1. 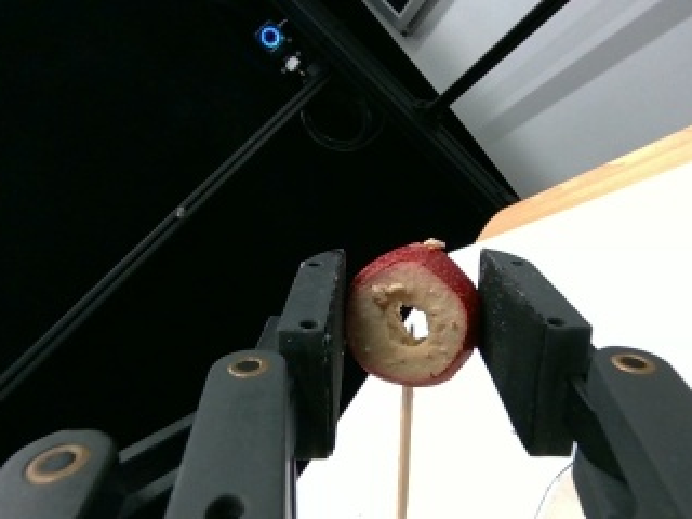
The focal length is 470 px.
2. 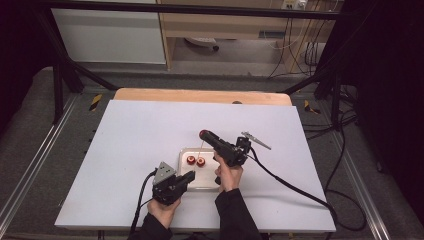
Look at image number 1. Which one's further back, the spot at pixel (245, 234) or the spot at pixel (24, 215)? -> the spot at pixel (245, 234)
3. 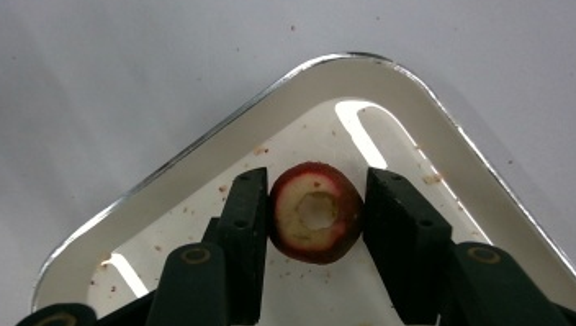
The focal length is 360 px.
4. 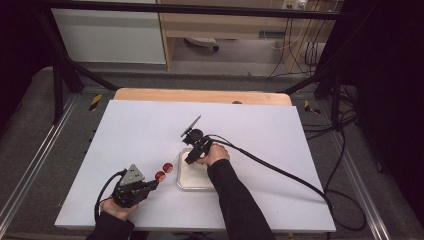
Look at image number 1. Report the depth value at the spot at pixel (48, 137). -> 118.2 centimetres
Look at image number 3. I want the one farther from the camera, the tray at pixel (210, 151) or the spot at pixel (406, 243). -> the tray at pixel (210, 151)
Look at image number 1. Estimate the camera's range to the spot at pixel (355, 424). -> 48.0 centimetres
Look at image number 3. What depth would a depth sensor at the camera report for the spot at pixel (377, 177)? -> 9.1 centimetres
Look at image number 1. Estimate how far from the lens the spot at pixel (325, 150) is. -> 148.7 centimetres
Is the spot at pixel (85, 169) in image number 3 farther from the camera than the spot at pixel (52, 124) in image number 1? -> no
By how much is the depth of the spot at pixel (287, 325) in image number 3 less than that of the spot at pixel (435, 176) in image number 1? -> 144.2 centimetres
